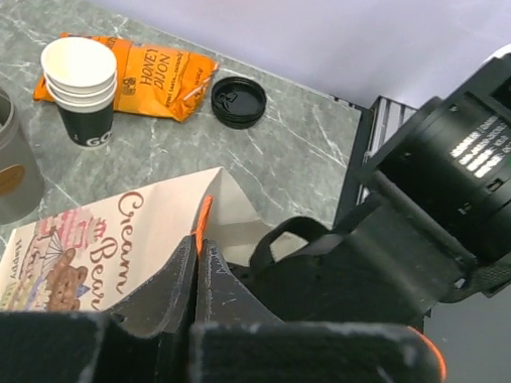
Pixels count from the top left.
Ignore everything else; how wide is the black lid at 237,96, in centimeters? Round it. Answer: 9 centimeters
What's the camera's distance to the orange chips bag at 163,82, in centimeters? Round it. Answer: 65 centimeters
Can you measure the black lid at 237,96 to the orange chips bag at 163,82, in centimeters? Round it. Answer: 12 centimeters
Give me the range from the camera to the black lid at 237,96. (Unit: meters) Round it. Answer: 0.66 meters
